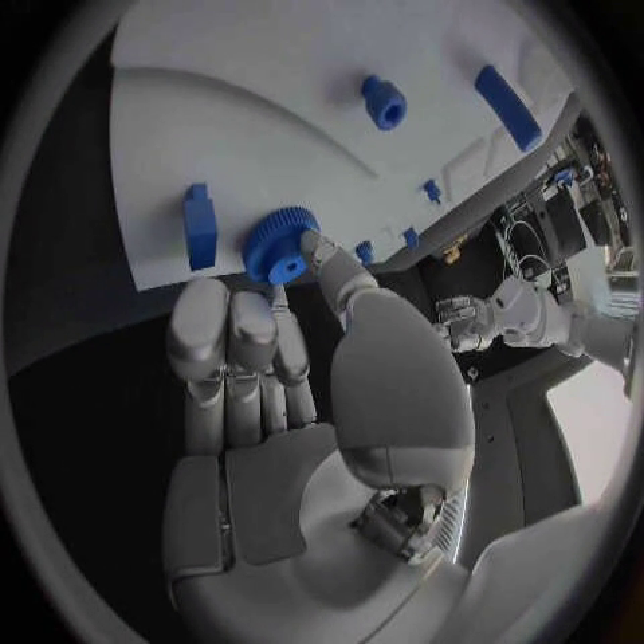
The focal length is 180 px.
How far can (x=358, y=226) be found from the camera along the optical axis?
17.4cm

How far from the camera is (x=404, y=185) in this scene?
0.445 feet

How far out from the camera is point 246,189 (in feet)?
0.264

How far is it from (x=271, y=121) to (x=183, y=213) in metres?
0.056

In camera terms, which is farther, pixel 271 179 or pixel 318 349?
pixel 318 349

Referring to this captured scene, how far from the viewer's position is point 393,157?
0.314 feet

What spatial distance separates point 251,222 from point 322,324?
583 millimetres

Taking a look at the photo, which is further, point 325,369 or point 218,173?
point 325,369

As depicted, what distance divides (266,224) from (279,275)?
0.035 meters

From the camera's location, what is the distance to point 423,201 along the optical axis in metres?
0.177

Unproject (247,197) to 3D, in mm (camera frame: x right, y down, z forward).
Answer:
(-38, -54, 86)

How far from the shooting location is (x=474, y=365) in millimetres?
1954

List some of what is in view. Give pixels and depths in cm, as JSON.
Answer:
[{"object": "blue gear", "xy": [279, 244], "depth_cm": 11.4}]

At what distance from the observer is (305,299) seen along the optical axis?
644mm

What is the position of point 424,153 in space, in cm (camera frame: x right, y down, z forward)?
(8.2, -10.3, 10.1)

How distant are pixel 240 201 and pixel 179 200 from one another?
0.033 meters

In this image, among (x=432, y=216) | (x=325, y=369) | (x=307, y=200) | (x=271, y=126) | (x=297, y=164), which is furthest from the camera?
(x=325, y=369)

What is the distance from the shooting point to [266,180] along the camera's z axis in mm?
81
